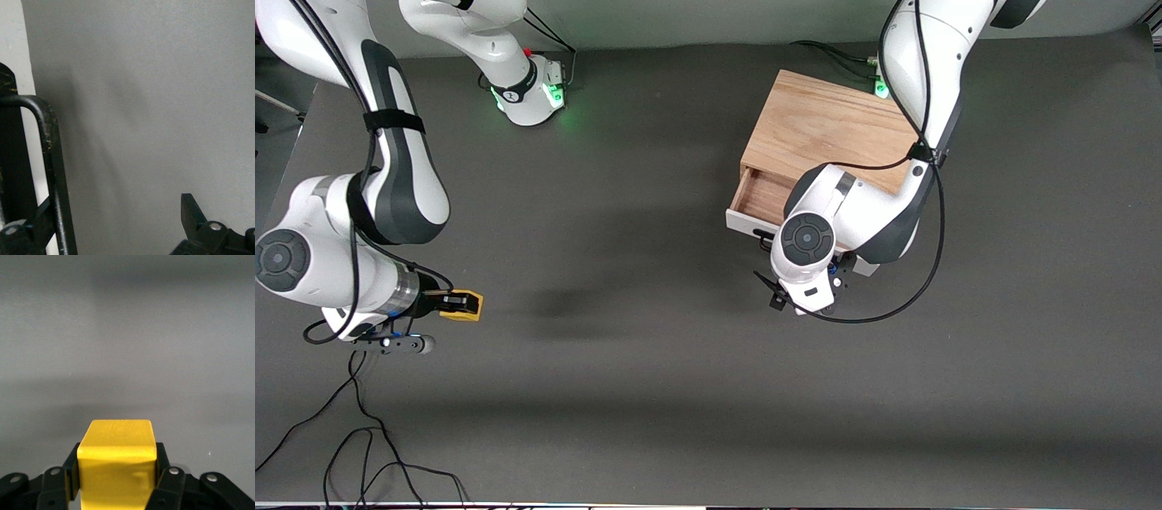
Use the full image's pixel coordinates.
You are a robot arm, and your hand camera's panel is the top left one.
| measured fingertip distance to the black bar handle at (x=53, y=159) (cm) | 7.1 |
